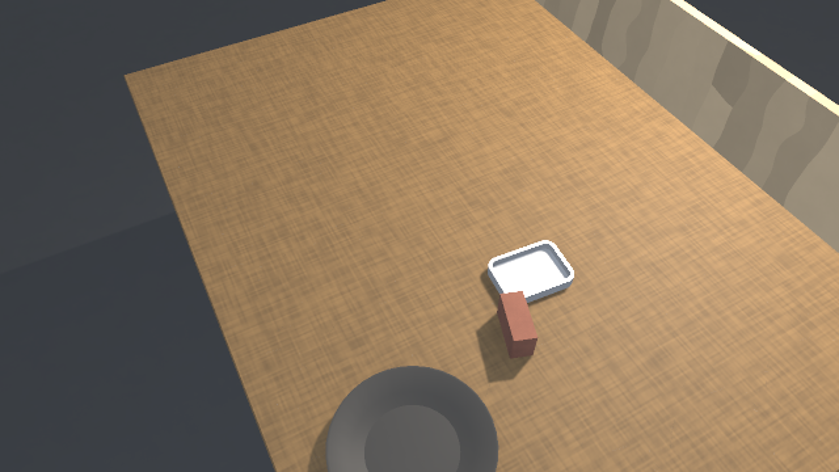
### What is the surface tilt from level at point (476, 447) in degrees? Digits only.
28

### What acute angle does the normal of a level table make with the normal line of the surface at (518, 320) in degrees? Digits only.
0

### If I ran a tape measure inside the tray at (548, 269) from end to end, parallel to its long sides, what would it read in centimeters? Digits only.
9.5

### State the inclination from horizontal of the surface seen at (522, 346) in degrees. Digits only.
89

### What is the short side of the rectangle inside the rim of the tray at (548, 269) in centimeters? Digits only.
6.5

